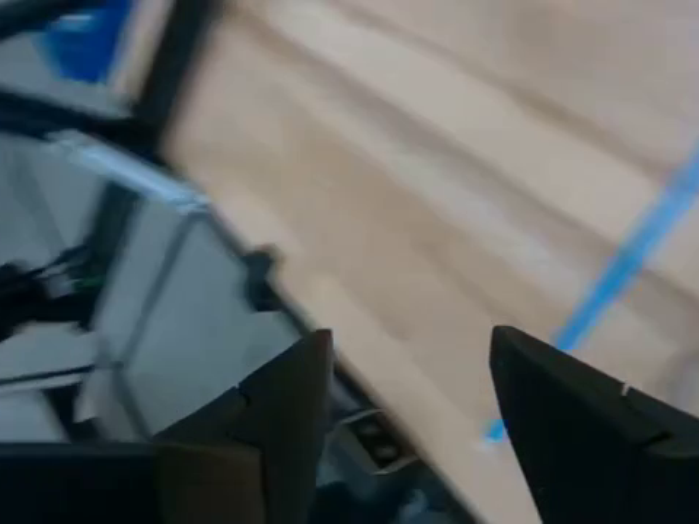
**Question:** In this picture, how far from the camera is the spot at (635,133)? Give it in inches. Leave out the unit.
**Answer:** 9.7

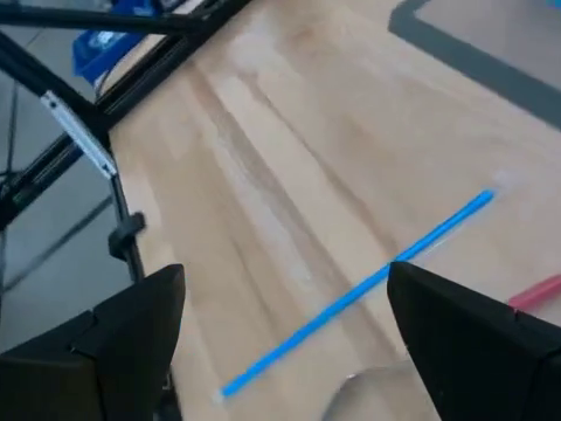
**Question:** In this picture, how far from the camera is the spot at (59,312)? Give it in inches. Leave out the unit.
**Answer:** 70.9

